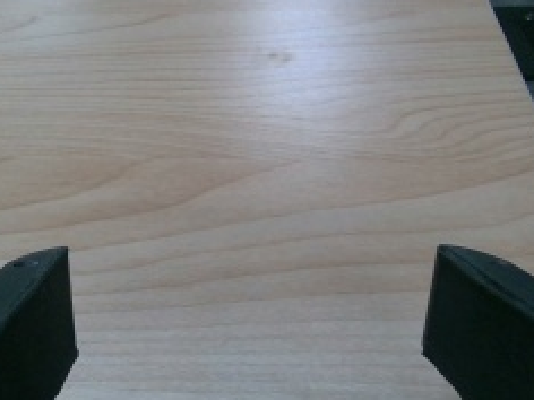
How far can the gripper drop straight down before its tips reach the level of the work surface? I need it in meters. 0.033 metres.
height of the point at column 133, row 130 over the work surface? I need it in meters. 0.000 metres.
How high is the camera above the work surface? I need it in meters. 0.130 metres.
